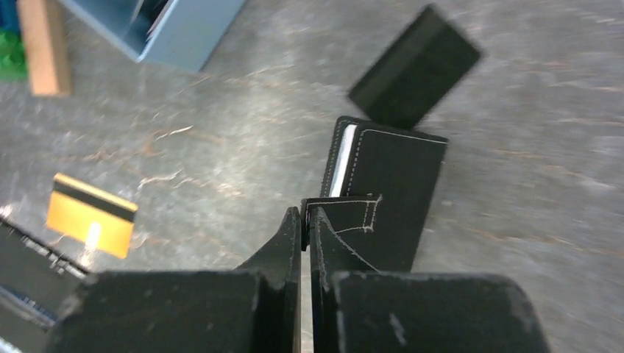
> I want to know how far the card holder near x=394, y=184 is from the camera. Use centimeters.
The picture puts the card holder near x=394, y=184 at a depth of 20.5 cm.
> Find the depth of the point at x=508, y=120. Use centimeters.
Measured from the camera, the point at x=508, y=120 is 21.9 cm away.
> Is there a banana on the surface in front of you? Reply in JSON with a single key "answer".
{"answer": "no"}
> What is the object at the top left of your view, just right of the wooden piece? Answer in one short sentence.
It is a light blue open box or bin.
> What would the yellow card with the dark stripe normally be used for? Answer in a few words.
Making payments
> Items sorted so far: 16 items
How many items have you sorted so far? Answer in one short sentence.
I have sorted 16 items so far.
